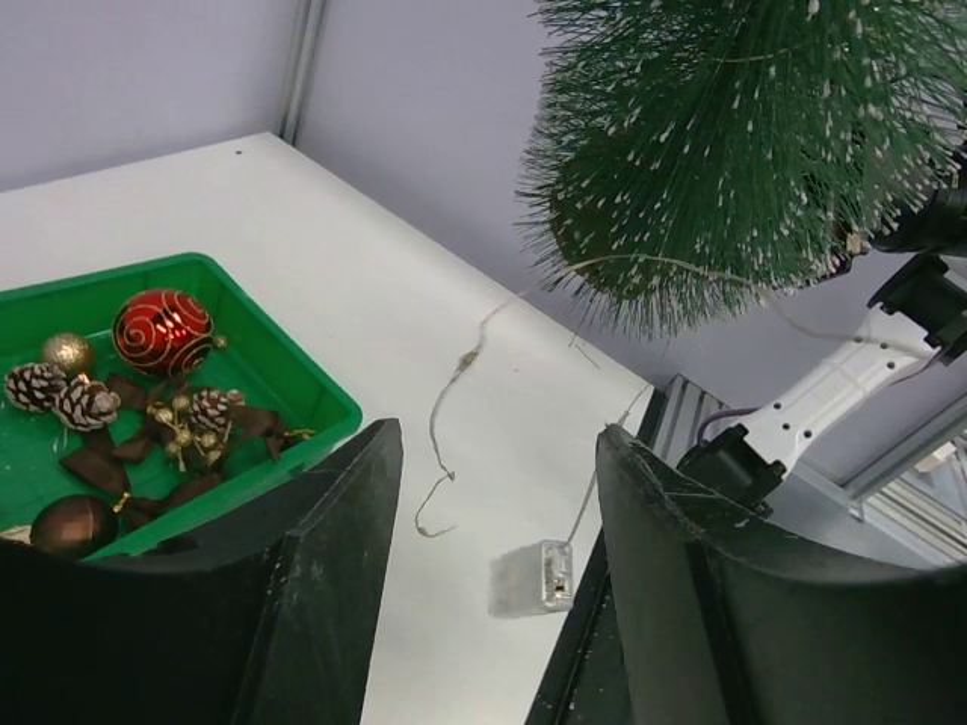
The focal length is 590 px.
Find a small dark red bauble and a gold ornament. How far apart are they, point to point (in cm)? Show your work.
Small dark red bauble: pixel (162, 325), depth: about 48.1 cm
Gold ornament: pixel (68, 351), depth: about 46.7 cm
Gap across the image: about 7.2 cm
Depth gap = 48.1 - 46.7 = 1.4 cm
Distance = sqrt(gap across the image^2 + depth gap^2) = sqrt(7.2^2 + 1.4^2) = 7.3 cm
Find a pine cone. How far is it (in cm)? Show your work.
Location: (35, 384)
Edge pixels: (35, 363), (35, 411)
Size in pixels = 411 - 363 = 48 px
True size: about 3.7 cm
Depth = focal length * true size / size in pixels = 590 * 3.7 / 48 = 45.5 cm
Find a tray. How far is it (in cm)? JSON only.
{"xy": [263, 363], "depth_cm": 55.4}
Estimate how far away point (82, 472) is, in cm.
42.9
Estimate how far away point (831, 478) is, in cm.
85.2
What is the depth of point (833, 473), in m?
0.851
